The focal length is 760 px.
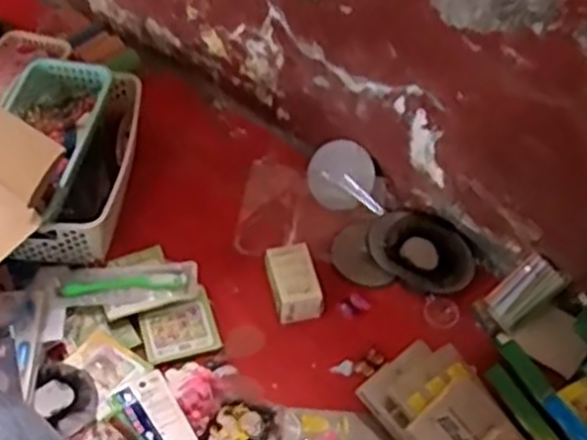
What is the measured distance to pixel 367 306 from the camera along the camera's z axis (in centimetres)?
95.3

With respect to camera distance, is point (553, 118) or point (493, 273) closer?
point (553, 118)

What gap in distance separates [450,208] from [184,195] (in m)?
0.368

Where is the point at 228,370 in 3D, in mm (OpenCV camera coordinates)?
(-79, 180, 902)

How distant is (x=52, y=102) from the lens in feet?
3.425

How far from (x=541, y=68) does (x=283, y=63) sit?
35.3cm

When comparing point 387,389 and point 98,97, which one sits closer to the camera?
point 387,389

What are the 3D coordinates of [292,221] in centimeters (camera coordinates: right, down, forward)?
(-0.5, 0.3, 102.4)

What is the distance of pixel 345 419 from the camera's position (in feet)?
2.718

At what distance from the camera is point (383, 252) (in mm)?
983

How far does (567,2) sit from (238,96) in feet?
1.726

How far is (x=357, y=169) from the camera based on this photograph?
103.4 cm

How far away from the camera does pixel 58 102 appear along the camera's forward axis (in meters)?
1.046

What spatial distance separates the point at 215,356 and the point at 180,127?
356 mm

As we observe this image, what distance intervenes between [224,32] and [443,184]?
1.195ft

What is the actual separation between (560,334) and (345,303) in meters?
0.249

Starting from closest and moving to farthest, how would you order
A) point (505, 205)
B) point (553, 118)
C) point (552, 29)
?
point (552, 29) → point (553, 118) → point (505, 205)

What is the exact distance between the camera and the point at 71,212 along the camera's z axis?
994 mm

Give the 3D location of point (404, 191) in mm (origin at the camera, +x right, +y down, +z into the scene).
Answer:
(142, -36, 1037)

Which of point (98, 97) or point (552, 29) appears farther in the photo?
point (98, 97)

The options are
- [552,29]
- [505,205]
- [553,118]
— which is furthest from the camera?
[505,205]

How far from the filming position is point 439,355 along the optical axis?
82.2 cm

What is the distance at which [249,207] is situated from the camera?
1033mm
